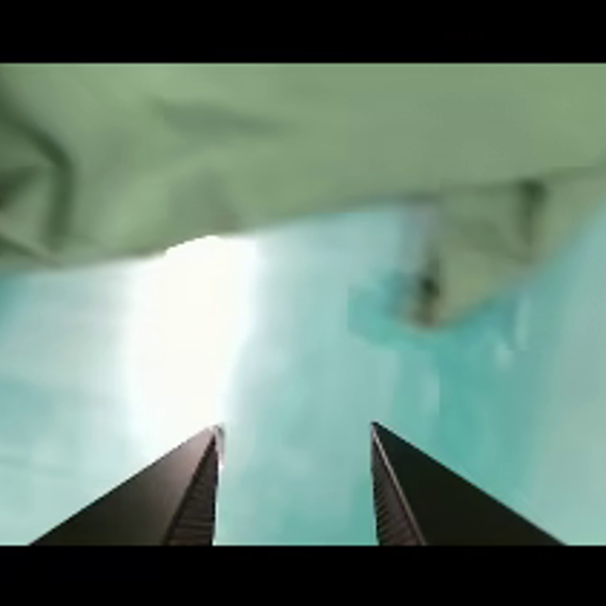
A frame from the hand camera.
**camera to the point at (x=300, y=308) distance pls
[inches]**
approx. 11.9in

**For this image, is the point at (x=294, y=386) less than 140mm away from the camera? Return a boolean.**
false

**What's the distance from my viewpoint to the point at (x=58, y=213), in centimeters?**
approx. 30.7cm

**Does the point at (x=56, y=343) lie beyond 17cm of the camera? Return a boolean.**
true

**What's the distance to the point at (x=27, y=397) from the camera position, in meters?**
approx. 0.332m

